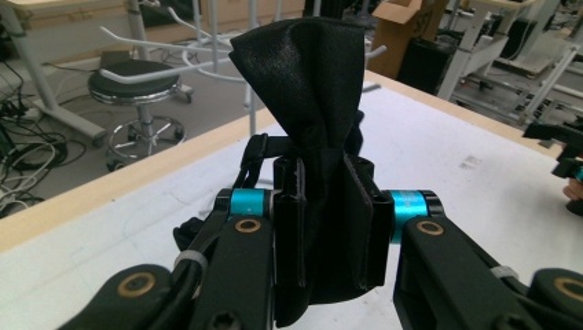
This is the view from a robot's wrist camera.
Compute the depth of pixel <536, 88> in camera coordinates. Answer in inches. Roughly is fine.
95

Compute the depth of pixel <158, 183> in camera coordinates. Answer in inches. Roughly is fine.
16

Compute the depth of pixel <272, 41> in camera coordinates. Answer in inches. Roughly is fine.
3

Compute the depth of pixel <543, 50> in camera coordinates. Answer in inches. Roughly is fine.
121

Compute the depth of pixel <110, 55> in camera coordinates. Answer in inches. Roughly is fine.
78

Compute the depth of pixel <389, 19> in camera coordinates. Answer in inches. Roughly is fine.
78

